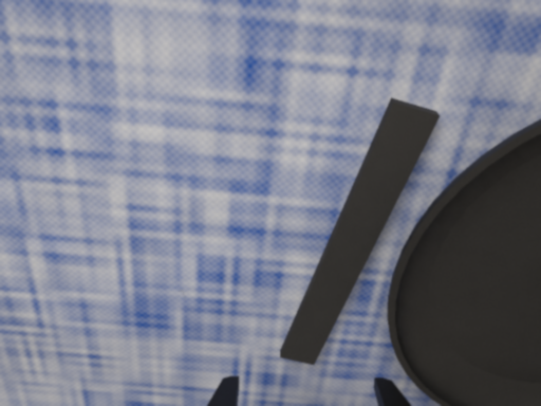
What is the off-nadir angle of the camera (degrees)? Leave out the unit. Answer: 32
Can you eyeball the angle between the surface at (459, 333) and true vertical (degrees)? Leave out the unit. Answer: 90
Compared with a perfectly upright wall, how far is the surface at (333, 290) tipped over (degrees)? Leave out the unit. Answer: 90
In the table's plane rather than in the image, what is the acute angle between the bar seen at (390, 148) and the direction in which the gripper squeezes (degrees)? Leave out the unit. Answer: 74
